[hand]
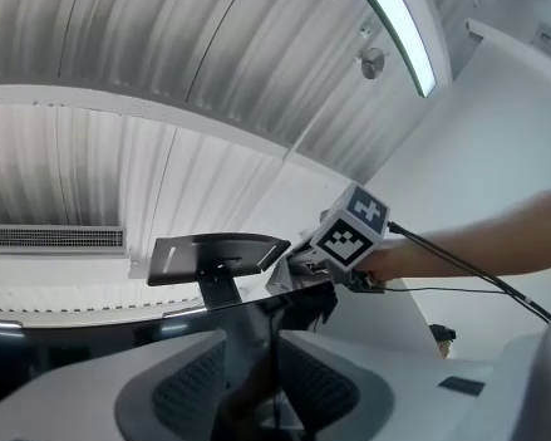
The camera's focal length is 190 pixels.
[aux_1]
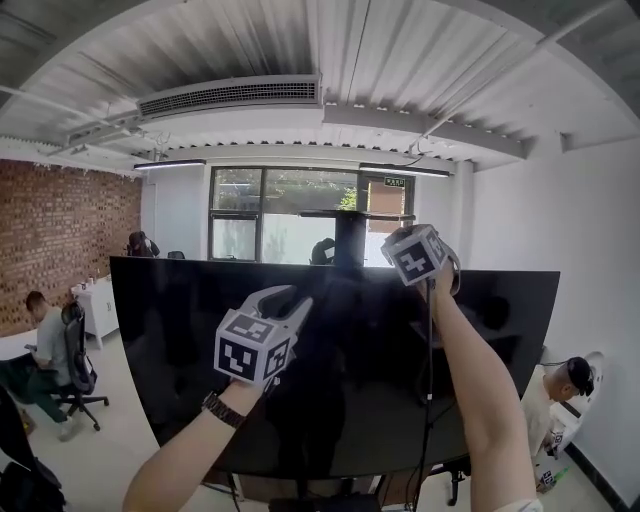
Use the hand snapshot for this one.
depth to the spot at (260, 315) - 0.2 m
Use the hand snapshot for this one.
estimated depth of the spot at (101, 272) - 1.3 m
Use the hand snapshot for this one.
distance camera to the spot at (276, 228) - 2.8 m
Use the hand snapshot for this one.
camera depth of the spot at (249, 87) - 1.2 m
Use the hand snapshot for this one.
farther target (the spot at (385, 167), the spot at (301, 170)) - the spot at (385, 167)
